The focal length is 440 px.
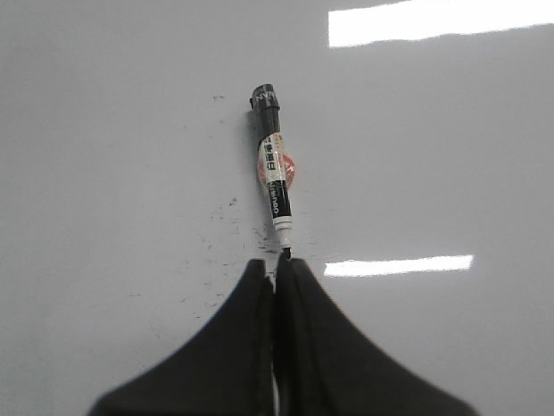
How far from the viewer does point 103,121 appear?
1.215ft

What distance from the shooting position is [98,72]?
0.38 m

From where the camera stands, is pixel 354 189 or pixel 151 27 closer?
pixel 354 189

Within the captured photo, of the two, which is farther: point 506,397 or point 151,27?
point 151,27

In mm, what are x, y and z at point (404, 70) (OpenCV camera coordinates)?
(107, -115, 365)

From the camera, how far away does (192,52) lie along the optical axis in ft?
1.25

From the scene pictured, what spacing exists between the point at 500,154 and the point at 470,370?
163 millimetres

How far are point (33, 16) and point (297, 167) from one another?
0.28 metres

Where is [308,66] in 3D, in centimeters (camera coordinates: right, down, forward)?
(2.7, -12.1, 37.1)

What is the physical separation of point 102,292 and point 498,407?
0.29 metres

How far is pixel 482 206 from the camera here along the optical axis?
1.116 ft

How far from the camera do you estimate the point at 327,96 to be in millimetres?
365

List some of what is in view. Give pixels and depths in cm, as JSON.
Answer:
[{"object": "whiteboard", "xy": [101, 130], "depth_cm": 36.9}, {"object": "black marker", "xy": [276, 180], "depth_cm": 32.9}]

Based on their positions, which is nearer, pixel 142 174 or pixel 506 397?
pixel 506 397

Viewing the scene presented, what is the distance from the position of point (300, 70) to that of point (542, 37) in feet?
0.67

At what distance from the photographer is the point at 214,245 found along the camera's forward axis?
346mm

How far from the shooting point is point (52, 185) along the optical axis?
0.36m

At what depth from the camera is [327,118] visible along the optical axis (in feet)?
1.19
